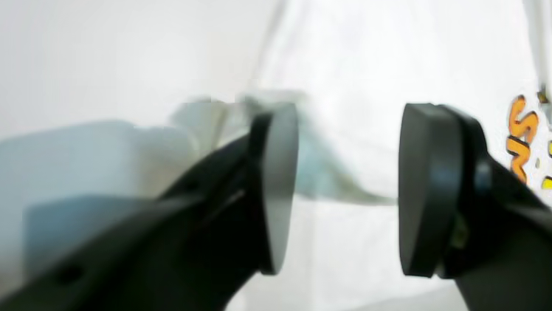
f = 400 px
Q1. Say the depth of the t-shirt seen at column 396, row 0. Give it in inches. Return JSON.
A1. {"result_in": 8.9}

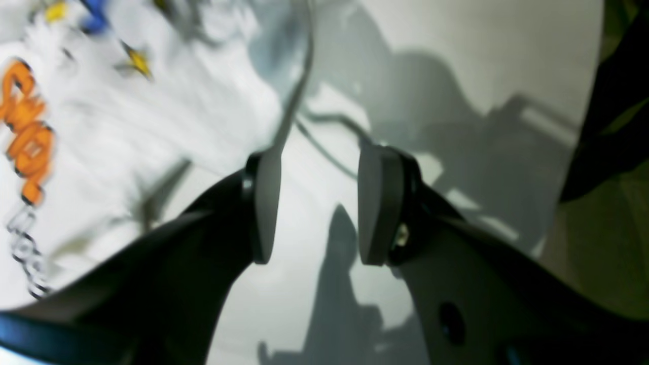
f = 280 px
Q2. Say the depth of the t-shirt seen at column 127, row 116. Give it in inches. Return JSON.
A2. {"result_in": 8.8}

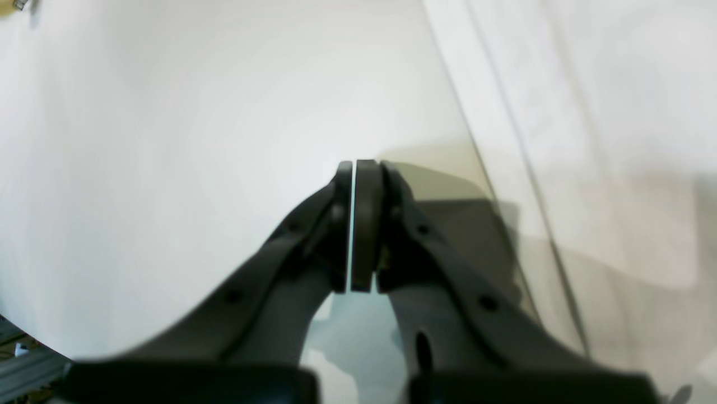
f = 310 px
Q3. Say the depth of the spot at pixel column 487, row 324. Give it in inches. Return JSON.
A3. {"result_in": 2.3}

